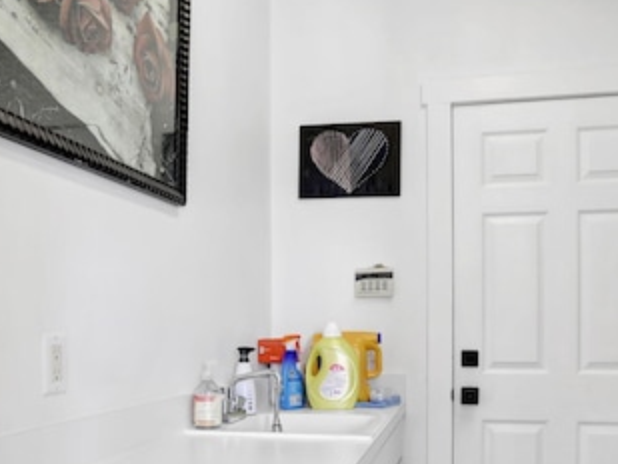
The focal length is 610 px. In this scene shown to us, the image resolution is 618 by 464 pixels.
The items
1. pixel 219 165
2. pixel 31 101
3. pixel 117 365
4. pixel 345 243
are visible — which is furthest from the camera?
pixel 345 243

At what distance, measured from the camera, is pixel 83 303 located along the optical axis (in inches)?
50.1

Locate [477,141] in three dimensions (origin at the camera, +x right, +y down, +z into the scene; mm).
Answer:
(647, -340, 2347)

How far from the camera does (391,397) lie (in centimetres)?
221

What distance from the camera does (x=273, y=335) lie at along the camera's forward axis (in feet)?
7.97

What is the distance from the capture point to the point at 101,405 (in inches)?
51.3

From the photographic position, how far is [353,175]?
7.96 feet

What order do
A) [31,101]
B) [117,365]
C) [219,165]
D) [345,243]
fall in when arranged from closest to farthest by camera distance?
[31,101], [117,365], [219,165], [345,243]

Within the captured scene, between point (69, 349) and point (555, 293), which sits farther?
point (555, 293)

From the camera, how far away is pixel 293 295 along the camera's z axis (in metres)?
2.43

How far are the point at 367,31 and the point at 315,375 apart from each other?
53.7 inches

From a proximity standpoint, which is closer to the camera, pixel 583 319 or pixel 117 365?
pixel 117 365

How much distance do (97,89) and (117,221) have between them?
28cm

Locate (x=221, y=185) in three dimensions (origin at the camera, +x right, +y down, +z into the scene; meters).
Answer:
(-0.28, -0.14, 2.03)

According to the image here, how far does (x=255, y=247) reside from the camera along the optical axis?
2.30 meters

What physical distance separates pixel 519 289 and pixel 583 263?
25 cm

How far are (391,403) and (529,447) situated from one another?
55 centimetres

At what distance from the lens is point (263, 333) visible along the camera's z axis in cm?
233

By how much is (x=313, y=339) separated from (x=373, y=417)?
20.7 inches

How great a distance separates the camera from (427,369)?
226 cm

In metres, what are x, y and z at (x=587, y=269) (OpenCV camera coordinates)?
(1.03, 0.14, 2.18)

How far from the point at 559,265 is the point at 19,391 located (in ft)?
6.00
